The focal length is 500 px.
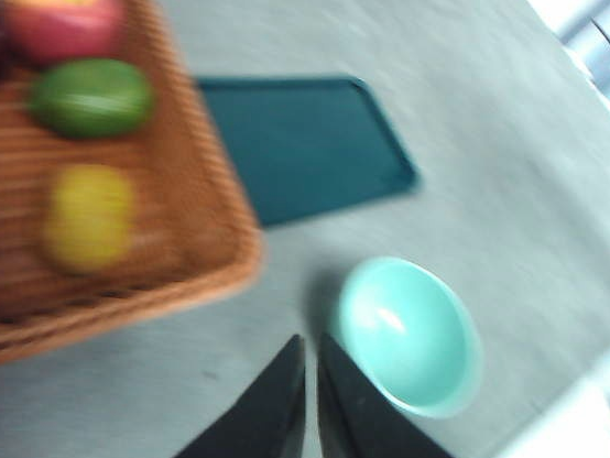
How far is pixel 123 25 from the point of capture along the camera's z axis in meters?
0.41

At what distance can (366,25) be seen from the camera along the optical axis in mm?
673

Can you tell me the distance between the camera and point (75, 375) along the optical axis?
0.31 metres

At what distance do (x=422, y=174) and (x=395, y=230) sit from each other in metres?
0.10

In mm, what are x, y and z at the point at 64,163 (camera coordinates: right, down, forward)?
(-172, -47, 362)

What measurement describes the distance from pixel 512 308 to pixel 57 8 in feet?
1.60

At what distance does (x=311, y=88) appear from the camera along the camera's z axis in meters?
0.55

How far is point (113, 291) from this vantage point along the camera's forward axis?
334mm

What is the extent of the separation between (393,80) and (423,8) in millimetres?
223

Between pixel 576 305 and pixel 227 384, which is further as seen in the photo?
pixel 576 305

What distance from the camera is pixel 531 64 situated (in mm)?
872

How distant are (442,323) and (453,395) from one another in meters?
0.07

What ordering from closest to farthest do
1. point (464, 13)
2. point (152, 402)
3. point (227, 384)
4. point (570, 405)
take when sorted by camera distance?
point (152, 402) < point (227, 384) < point (570, 405) < point (464, 13)

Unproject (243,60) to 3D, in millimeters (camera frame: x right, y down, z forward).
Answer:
(-63, -176, 522)

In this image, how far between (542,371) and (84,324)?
0.44m

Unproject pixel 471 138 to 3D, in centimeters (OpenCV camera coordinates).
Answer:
(22.1, -12.1, 66.1)

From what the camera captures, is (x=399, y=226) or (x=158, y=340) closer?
(x=158, y=340)

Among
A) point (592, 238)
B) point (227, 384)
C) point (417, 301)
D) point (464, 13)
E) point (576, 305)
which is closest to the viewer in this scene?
point (227, 384)

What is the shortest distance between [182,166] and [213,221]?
0.168ft

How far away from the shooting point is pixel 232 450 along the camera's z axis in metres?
0.07

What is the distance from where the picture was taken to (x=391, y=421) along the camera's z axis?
0.270 ft

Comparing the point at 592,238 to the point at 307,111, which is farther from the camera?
the point at 592,238

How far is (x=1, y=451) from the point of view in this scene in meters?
0.27
